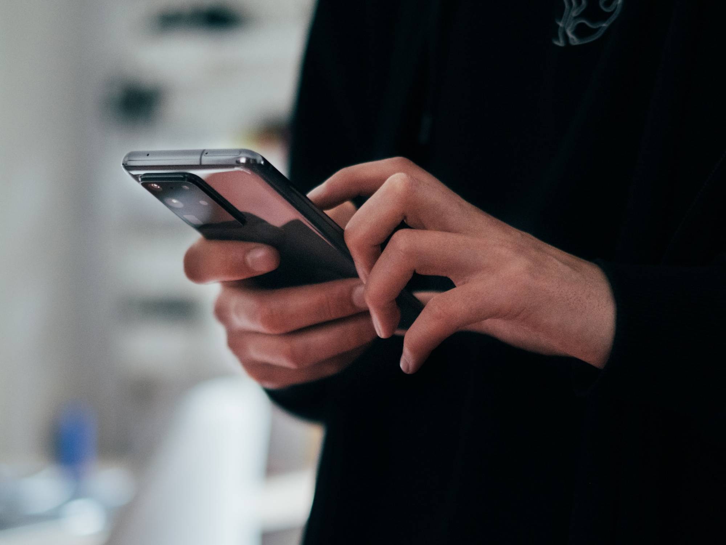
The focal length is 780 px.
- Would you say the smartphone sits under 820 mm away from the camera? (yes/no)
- Yes.
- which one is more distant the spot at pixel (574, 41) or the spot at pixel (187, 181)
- Given the spot at pixel (574, 41) and the spot at pixel (187, 181), the farther one from the lens is the spot at pixel (574, 41).
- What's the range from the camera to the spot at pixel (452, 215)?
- The spot at pixel (452, 215) appears at a camera distance of 327 mm.
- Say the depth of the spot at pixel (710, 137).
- The photo places the spot at pixel (710, 137) at a depth of 349 mm.
